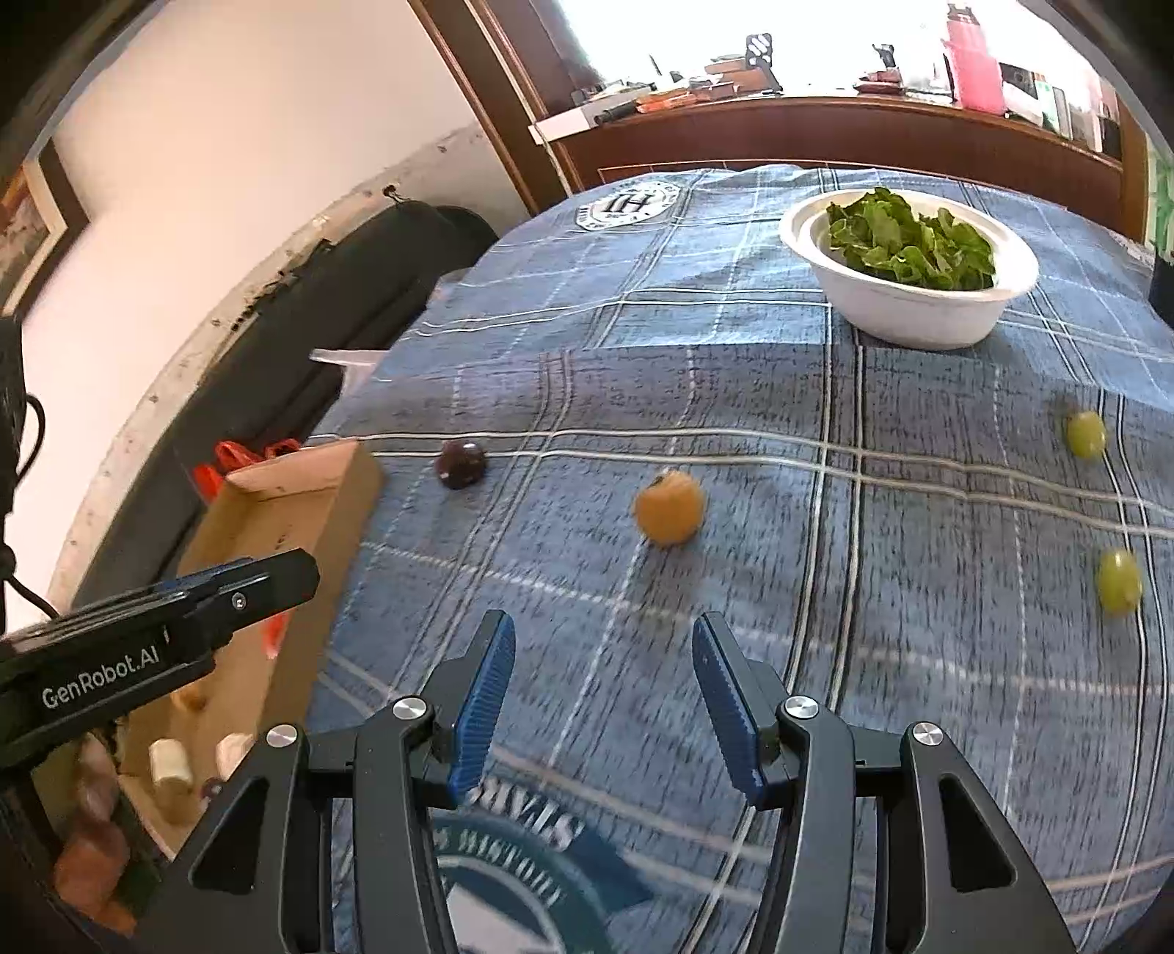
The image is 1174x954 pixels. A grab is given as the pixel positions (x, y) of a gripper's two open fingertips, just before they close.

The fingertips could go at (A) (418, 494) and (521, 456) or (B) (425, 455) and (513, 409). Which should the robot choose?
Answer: A

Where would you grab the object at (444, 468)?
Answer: [[429, 475], [512, 465]]

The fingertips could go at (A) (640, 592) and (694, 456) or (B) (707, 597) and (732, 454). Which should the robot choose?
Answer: A

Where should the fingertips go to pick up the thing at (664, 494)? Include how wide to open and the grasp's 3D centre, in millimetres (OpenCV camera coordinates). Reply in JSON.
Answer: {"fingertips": [[615, 544], [732, 494]], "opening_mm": 50, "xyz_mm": [29, 6, 174]}

